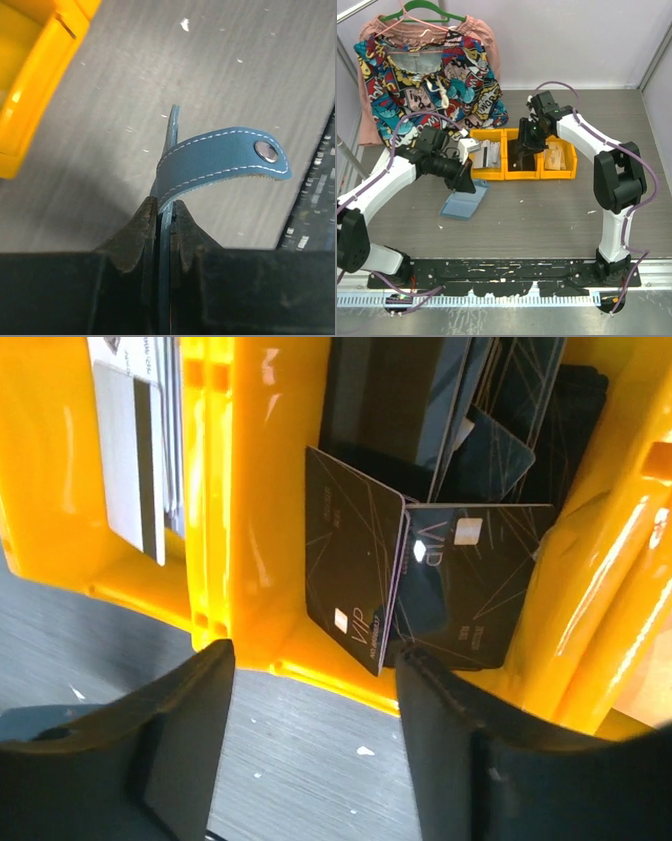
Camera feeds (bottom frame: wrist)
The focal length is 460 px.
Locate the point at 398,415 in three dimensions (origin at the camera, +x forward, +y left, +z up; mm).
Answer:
(159, -21, 60)

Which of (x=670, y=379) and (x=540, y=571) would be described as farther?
(x=540, y=571)

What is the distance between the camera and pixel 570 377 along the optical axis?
149mm

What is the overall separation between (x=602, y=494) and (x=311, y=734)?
0.234 meters

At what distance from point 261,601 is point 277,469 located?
0.176 ft

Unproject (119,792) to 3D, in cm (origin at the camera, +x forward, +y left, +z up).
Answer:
(6.3, 3.1, -2.9)

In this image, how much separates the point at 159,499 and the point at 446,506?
0.131 meters

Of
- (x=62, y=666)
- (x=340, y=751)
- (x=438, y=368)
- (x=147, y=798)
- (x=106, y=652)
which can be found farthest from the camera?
(x=62, y=666)

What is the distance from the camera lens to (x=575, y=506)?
14.0cm

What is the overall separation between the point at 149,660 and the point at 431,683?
28.5 cm

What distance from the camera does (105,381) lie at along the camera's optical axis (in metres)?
0.202

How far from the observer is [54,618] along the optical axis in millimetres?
363

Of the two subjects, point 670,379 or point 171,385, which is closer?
point 670,379

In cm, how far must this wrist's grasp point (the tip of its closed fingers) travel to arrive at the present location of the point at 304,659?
6.5

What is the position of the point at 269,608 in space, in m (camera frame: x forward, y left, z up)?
(0.192, 0.028, -0.008)

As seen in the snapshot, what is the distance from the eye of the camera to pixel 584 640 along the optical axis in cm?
11.8

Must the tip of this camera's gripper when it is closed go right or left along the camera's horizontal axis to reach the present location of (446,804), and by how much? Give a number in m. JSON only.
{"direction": "right", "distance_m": 0.030}

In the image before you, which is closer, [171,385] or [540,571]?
[540,571]

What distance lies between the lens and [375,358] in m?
0.157

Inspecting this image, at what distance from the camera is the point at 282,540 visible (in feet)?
0.600

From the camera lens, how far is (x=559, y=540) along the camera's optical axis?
5.71 inches

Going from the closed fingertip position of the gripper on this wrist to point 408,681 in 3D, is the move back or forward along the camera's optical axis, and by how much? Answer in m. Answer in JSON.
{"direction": "back", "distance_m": 0.027}

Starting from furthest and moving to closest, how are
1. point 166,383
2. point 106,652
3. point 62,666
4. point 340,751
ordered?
point 62,666 → point 106,652 → point 340,751 → point 166,383

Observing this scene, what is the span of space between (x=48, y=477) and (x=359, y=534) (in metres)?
0.150

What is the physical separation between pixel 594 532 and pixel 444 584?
0.234ft

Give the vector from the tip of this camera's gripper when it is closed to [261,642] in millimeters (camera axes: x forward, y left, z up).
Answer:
(47, 24, -4)

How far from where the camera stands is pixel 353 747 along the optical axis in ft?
0.944
